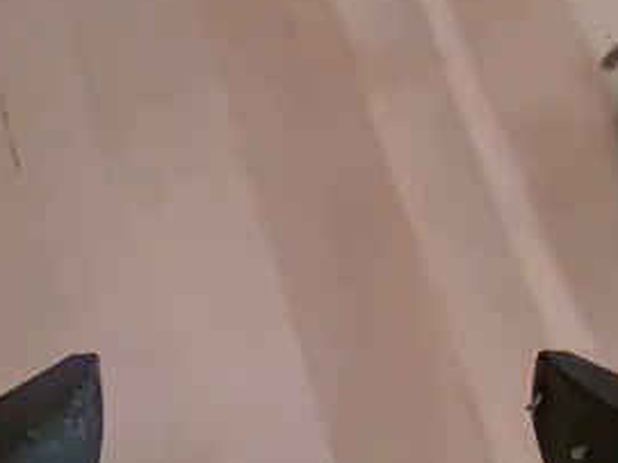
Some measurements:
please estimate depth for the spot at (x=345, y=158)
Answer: roughly 25.8 cm
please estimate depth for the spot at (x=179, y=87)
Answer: roughly 25.6 cm
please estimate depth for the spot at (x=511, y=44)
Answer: roughly 28.8 cm
